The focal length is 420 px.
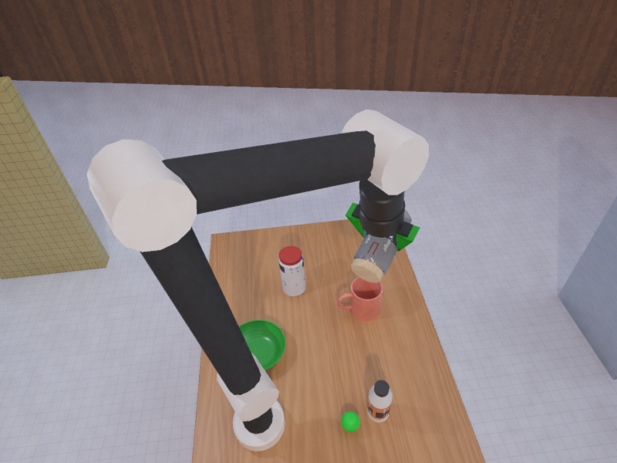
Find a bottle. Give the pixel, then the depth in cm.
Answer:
[379,401], 84.6 cm

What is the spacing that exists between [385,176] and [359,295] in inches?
25.93

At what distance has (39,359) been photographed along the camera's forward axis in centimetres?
185.0

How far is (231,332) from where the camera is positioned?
617 millimetres

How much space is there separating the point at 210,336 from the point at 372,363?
0.53 meters

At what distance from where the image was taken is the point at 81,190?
2.72m

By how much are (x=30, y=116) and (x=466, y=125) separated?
266.0 centimetres

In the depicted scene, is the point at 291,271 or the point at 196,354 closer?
the point at 291,271

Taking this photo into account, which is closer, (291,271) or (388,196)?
(388,196)

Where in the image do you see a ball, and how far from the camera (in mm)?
(350, 421), 871 mm

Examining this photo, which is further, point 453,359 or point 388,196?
point 453,359

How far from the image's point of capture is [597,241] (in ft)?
5.46

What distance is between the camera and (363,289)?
111.8cm

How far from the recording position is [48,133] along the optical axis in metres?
3.27

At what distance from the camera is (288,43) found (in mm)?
3368

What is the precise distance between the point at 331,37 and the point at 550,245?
2201 mm

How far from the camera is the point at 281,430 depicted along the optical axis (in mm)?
882

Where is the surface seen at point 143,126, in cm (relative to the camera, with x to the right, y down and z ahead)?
(-127.7, -81.6, 328.0)

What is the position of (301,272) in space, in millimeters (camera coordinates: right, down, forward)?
(-17, 105, 1100)
